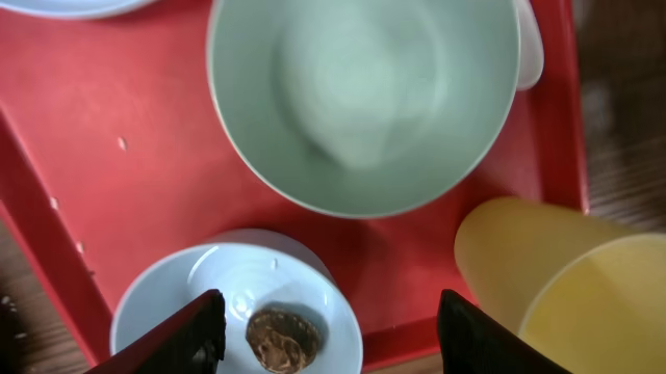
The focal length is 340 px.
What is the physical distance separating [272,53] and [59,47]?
10.6 centimetres

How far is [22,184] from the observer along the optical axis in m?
0.178

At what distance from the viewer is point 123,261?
0.196 metres

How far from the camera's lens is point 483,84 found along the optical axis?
5.75 inches

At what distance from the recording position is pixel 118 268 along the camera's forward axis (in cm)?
19.7

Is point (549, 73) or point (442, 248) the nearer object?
point (549, 73)

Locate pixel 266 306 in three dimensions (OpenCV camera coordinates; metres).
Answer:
(-0.038, 0.068, 0.192)

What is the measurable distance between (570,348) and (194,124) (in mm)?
208

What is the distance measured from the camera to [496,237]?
0.152 m

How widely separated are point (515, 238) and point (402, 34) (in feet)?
0.361

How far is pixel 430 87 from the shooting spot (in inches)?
6.83

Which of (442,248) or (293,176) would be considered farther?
(442,248)

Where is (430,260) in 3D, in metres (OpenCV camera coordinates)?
(0.058, 0.043, 0.201)

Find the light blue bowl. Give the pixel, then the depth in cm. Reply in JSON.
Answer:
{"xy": [239, 311], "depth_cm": 19.4}

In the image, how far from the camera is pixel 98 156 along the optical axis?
0.590 ft

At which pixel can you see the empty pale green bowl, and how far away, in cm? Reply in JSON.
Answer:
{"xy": [363, 99], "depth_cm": 17.5}

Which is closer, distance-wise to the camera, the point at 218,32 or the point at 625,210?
the point at 218,32

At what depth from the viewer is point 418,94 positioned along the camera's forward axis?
17.5 cm
